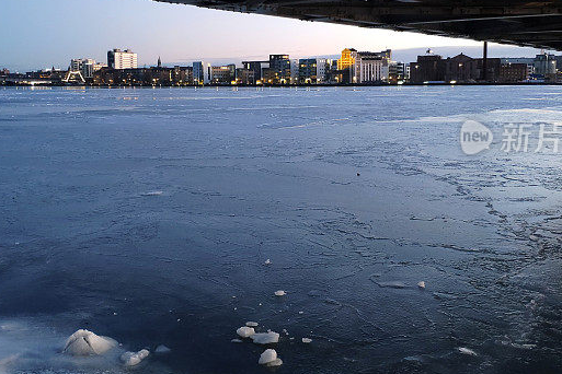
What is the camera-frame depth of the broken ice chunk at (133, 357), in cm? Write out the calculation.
Edges: (120, 358), (150, 353)
True size across the view ≈ 24.0 cm
Size in the image = √((150 − 120)² + (358 − 353)²) = 30 px
Focal length ≈ 550 px
Distance = focal length × true size / size in the image = 550 × 24.0 / 30 = 440.0 cm
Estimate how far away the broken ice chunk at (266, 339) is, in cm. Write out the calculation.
Edges: (252, 341), (280, 336)
True size across the view ≈ 24.4 cm
Size in the image = √((280 − 252)² + (341 − 336)²) = 28 px
Distance = focal length × true size / size in the image = 550 × 24.4 / 28 = 479.3 cm
